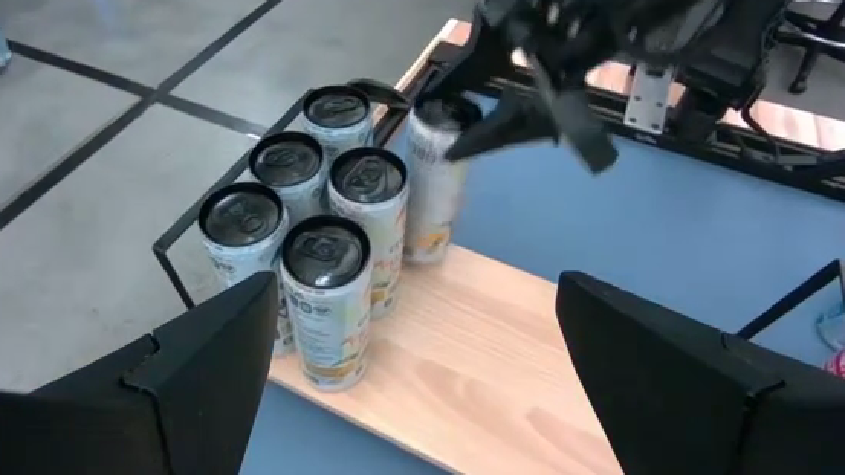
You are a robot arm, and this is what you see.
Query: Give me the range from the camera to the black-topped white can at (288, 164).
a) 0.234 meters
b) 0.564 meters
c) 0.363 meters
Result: c)
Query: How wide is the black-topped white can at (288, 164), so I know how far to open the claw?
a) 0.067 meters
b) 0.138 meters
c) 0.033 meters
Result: a)
